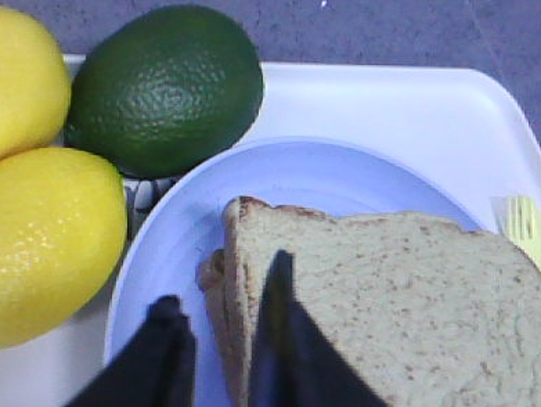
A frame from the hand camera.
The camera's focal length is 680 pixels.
The surface at <107, 241>: less than 50 centimetres from camera? -> Yes.
The surface at <439, 157>: less than 32 centimetres from camera? -> No.
The surface at <151, 183>: less than 10 centimetres from camera? -> No.
